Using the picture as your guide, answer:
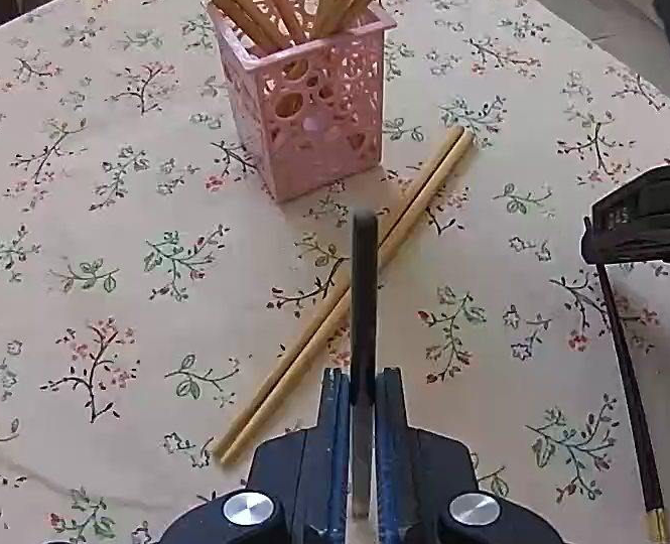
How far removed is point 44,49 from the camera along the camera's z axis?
44.4cm

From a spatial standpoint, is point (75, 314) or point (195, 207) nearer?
point (75, 314)

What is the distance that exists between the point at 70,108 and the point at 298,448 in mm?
384

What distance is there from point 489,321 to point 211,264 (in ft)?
0.48

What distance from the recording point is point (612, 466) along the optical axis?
253mm

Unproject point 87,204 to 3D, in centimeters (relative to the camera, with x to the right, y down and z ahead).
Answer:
(-15.0, -3.9, 35.3)

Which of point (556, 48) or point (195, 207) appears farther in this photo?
point (556, 48)

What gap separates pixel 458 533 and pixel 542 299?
247mm

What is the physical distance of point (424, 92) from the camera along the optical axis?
0.40 metres

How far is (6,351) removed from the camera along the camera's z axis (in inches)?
11.68

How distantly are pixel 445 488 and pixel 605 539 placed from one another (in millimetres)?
195

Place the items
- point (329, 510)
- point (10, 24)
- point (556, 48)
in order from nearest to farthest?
point (329, 510) < point (556, 48) < point (10, 24)

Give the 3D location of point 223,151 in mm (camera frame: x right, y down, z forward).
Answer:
(-70, -74, 375)

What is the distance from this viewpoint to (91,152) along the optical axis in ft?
1.24

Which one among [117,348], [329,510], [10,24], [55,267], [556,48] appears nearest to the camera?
[329,510]

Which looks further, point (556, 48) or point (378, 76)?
point (556, 48)

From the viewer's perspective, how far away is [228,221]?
343 millimetres

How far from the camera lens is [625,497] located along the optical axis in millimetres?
244

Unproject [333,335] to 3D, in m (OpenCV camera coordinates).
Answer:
(-0.001, 0.031, 0.300)

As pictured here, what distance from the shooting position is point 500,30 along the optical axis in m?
0.45

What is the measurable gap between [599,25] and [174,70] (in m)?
0.77

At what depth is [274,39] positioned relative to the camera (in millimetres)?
315

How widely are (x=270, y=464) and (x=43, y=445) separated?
22.0 cm
